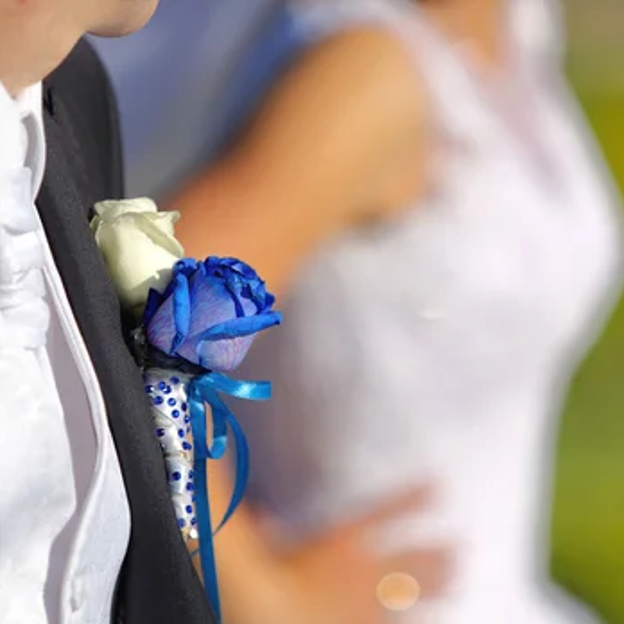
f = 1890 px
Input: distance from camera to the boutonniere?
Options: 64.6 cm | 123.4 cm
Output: 64.6 cm
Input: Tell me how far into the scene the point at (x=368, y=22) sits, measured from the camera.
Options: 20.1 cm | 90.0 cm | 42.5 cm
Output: 90.0 cm
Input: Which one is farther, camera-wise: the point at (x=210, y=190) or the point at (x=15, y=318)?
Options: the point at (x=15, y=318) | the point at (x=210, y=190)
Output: the point at (x=210, y=190)
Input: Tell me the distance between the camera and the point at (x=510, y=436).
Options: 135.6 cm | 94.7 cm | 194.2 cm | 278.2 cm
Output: 94.7 cm
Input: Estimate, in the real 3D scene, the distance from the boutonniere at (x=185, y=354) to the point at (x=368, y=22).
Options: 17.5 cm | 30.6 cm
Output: 30.6 cm
